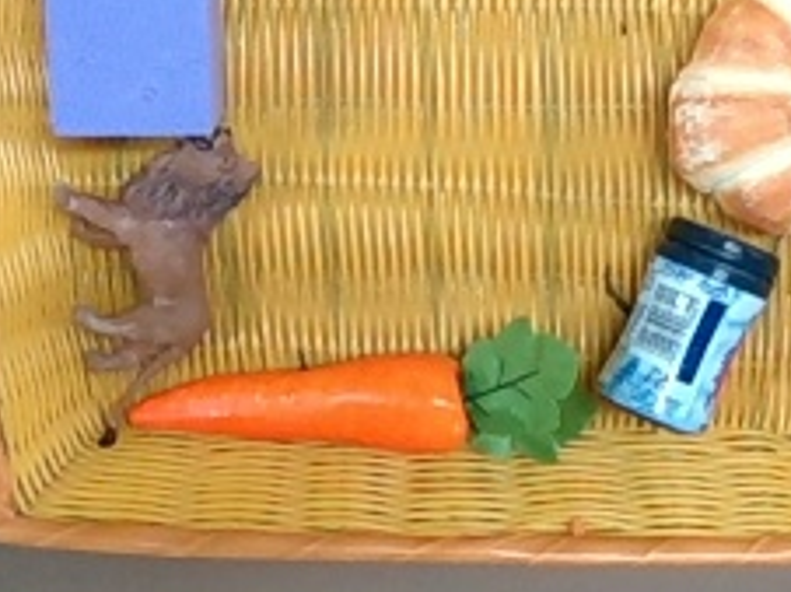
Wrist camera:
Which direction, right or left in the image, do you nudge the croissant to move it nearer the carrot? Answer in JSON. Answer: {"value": "left"}
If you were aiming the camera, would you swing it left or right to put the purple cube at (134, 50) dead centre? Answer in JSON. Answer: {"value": "left"}
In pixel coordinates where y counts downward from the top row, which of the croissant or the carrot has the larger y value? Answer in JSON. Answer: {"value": "the carrot"}
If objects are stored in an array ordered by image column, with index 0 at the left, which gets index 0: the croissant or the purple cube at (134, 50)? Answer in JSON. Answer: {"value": "the purple cube"}
